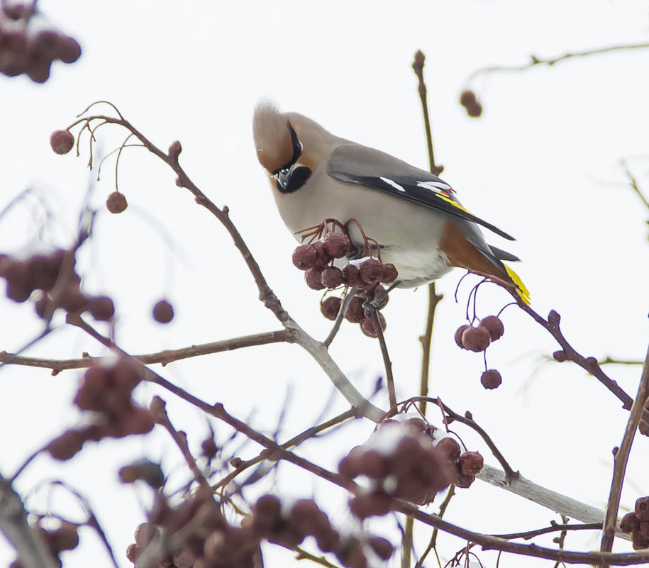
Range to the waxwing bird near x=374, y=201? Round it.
69 cm
